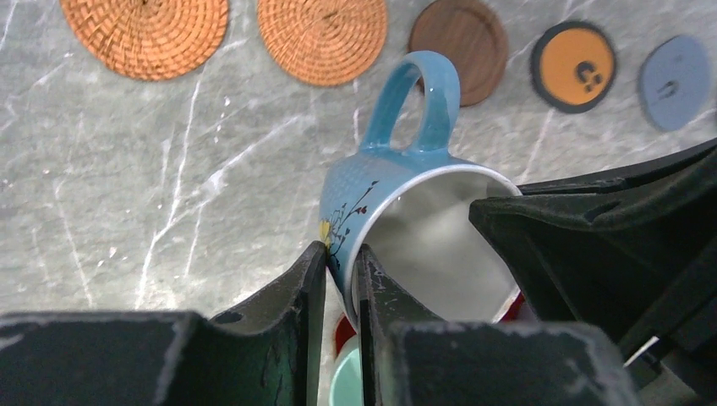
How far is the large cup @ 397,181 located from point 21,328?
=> 10.6 cm
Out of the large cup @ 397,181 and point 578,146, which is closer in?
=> the large cup @ 397,181
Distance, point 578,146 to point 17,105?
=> 46.1 cm
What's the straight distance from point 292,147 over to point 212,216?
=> 8.4 cm
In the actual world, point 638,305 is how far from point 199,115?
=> 28.2 cm
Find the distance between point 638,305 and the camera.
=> 9.7 cm
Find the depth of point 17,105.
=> 25.1 cm
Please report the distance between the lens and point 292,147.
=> 29.4 cm
